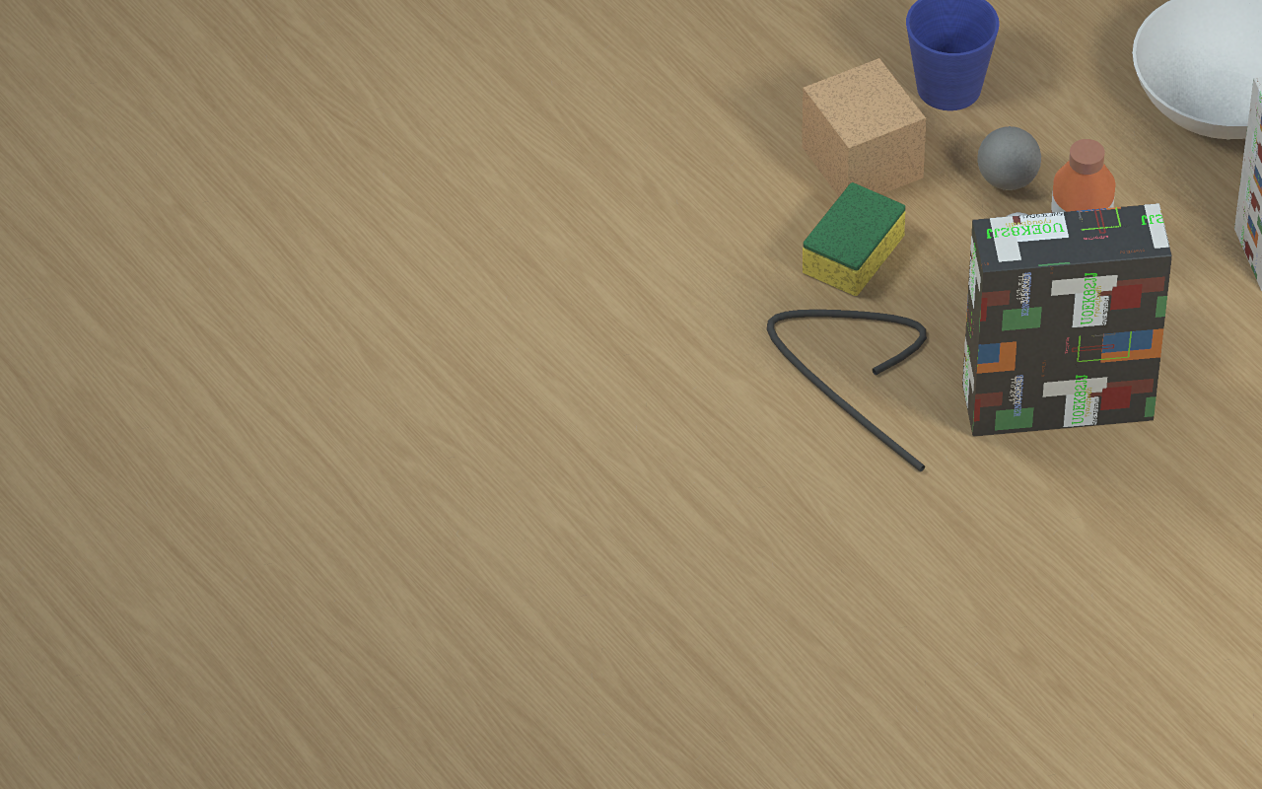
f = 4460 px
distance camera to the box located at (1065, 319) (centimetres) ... 369
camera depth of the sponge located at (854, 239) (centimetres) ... 389
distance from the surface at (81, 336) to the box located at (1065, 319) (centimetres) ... 86
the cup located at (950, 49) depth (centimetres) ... 407
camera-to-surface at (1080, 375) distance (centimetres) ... 375
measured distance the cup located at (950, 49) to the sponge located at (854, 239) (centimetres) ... 27
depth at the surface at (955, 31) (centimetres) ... 406
